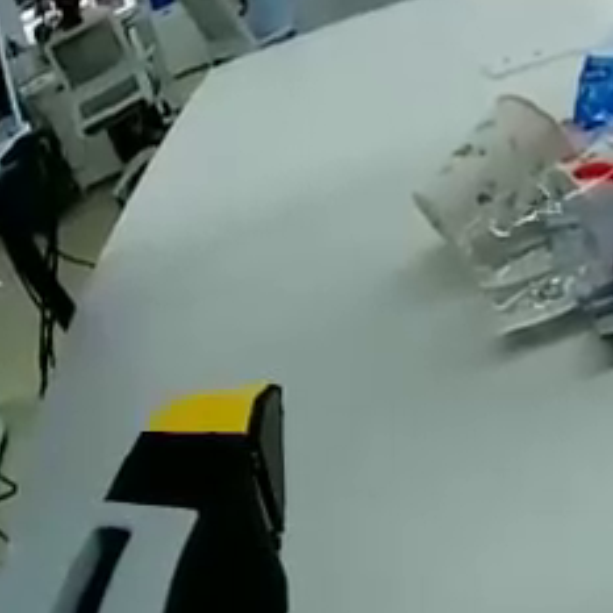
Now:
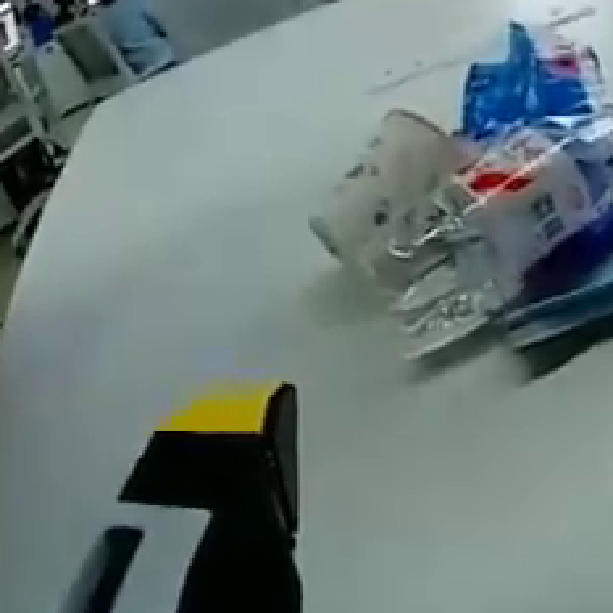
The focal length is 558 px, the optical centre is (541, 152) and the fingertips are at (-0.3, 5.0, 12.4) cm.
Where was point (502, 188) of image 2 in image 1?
[605, 179]
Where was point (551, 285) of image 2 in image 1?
out of view
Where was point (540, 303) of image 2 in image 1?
out of view
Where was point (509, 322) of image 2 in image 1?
[596, 309]
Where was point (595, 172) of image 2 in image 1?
out of view
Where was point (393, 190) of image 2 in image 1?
[498, 172]
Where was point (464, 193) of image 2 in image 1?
[567, 180]
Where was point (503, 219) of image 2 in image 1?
[603, 209]
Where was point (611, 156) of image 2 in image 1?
out of view
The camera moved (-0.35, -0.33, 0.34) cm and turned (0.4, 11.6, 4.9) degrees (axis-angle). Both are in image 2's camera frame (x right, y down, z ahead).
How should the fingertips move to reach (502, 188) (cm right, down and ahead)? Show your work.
Match in image 1: (605, 179)
Lens distortion: small
Corrected for the turn = (605, 179) rotated by (-0.4, -11.6, -4.9) degrees = (494, 182)
Shift in x = 494 − 502 = -8 px, too small to triangulate
Estimated depth ≈ 25.8 cm
Right of the camera = (x − centre x) × depth ÷ focal length = (502 − 541) × 25.8 ÷ 558 = -1.8 cm
Down from the camera = (y − centre y) × depth ÷ focal length = (188 − 152) × 25.8 ÷ 558 = 1.7 cm
From the fingertips = (right, down, depth) − fingertips = (-1.8, 1.7, 25.8) − (-0.3, 5.0, 12.4) = (-1.5, -3.3, 13.4) cm
Would the fingertips close on that exact spot? no
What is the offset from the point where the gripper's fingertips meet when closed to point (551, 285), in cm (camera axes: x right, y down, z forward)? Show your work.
Match in image 1: out of view, so can't triangulate
Estimated depth ≈ 27.3 cm
Right of the camera ≈ 0.5 cm
Down from the camera ≈ 6.7 cm
From the fingertips = (right, down, depth) − fingertips = (0.5, 6.7, 27.3) − (-0.3, 5.0, 12.4) = (0.8, 1.7, 14.9) cm
Would the fingertips close on that exact spot? no
